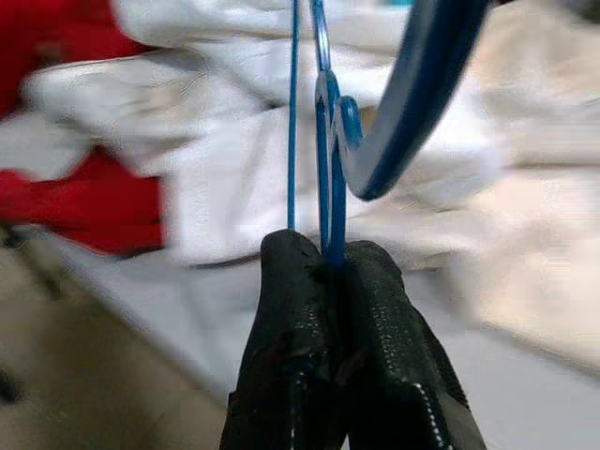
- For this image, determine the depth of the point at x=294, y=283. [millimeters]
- Around 71 millimeters
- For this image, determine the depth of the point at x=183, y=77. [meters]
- Around 0.232 meters
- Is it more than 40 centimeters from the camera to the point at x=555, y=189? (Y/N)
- N
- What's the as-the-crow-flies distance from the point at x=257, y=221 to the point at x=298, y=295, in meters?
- Around 0.120 meters
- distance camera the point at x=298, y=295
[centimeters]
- Around 6.8 centimeters
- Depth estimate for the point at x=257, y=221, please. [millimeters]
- Around 185 millimeters
